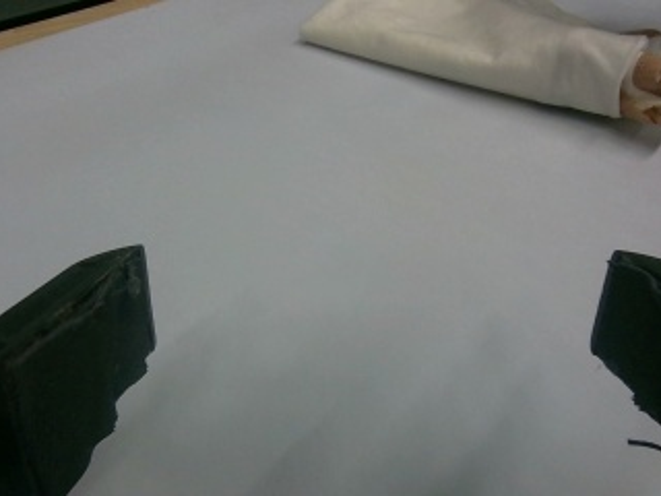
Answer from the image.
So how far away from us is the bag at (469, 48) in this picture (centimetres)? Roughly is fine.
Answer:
26 centimeters
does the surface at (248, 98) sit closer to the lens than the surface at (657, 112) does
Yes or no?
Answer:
no
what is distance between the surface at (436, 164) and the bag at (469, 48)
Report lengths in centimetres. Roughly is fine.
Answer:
9 centimeters
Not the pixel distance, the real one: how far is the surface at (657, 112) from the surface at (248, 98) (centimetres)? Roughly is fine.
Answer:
21 centimeters
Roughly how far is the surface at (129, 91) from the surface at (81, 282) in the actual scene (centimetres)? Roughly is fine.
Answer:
24 centimeters
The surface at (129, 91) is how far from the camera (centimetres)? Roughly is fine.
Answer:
27 centimeters
